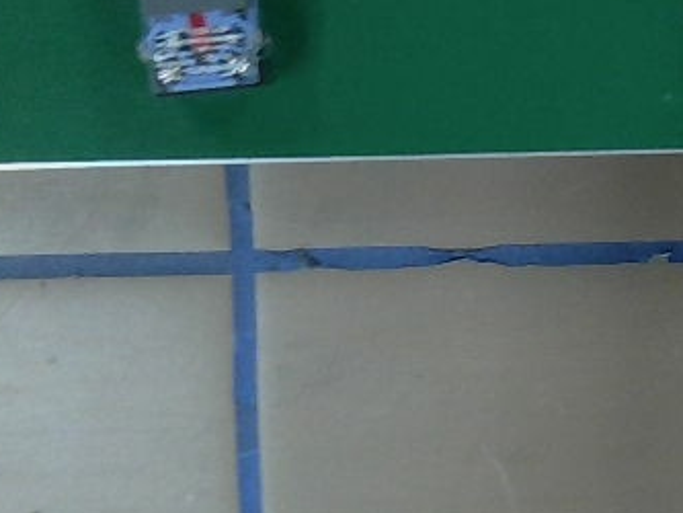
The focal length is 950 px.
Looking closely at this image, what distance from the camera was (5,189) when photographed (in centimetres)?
41.4

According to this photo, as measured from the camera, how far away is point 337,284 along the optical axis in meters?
0.411

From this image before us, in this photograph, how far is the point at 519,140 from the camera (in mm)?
322

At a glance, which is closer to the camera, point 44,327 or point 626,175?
point 626,175

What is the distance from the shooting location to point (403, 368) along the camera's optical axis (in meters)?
0.416

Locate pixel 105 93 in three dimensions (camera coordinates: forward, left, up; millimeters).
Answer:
(331, 78, 55)

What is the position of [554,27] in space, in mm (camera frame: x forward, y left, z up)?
(315, -72, 78)

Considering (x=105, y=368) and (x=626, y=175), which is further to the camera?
(x=105, y=368)

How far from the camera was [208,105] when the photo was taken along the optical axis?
1.078ft

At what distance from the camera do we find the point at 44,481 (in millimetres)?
437

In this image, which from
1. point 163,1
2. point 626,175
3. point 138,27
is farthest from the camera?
point 626,175

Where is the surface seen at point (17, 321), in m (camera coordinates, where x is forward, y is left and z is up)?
(0.425, 0.135, -0.027)

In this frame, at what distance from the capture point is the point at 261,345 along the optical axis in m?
0.419

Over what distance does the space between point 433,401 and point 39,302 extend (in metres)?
0.172

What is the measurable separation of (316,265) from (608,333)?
0.129m

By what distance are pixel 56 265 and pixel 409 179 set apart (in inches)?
5.99

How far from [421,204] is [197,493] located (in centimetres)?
16.1

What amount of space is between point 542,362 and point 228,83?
18.9 cm

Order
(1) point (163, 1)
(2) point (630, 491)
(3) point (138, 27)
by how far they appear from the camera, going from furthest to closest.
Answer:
(2) point (630, 491) → (3) point (138, 27) → (1) point (163, 1)

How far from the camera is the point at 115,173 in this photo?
410mm

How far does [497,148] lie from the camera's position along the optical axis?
0.323 metres

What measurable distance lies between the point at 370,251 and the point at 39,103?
143 millimetres

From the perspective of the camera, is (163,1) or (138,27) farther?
(138,27)
